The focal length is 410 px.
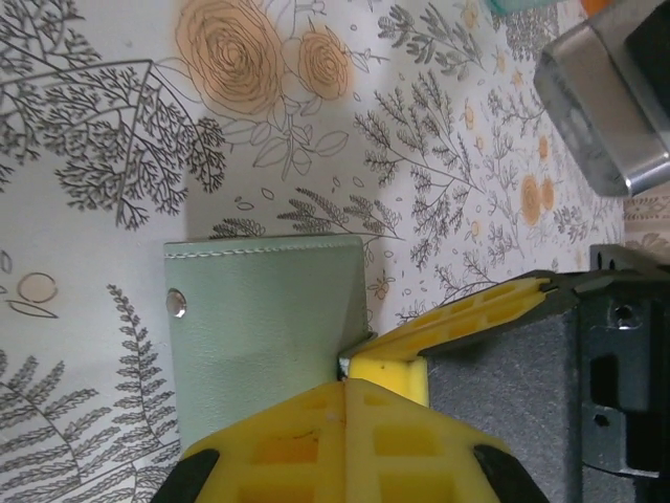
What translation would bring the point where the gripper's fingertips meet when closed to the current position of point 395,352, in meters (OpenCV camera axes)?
(0.014, -0.007, 0.019)

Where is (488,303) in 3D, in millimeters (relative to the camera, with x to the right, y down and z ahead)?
(44, 15, 120)

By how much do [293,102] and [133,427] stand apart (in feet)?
0.39

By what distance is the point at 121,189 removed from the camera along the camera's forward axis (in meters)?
0.11

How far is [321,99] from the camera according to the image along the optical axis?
16.2 centimetres

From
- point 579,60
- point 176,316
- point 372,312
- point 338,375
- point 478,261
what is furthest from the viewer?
point 478,261

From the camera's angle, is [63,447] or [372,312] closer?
[63,447]

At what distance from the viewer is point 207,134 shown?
0.13m

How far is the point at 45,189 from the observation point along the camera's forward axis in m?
0.10

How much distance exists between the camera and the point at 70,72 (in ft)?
0.33

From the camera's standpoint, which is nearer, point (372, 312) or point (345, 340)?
point (345, 340)

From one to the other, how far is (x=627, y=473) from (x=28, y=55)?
0.546ft

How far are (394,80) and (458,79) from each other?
65 mm

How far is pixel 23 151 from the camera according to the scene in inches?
3.72

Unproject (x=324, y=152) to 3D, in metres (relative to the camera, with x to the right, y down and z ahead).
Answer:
(-0.006, -0.040, 0.162)

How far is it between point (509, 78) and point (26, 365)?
0.32 m

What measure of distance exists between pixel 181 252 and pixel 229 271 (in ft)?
0.05

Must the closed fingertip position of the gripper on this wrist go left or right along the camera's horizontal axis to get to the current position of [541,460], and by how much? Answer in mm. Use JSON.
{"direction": "right", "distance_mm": 44}

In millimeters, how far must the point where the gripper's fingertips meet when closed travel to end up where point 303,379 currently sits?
31

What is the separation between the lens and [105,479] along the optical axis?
4.15 inches

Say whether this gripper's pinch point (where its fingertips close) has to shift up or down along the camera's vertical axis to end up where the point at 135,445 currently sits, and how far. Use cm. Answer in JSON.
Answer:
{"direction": "down", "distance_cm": 1.9}

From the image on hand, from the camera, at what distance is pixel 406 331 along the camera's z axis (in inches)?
5.17

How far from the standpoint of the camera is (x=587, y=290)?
9.1 centimetres

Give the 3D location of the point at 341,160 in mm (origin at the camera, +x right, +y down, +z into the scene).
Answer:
(1, -38, 169)

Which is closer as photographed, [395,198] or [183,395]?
[183,395]

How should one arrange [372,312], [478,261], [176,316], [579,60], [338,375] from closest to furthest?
[579,60] → [176,316] → [338,375] → [372,312] → [478,261]

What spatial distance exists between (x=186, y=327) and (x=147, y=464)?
0.04 m
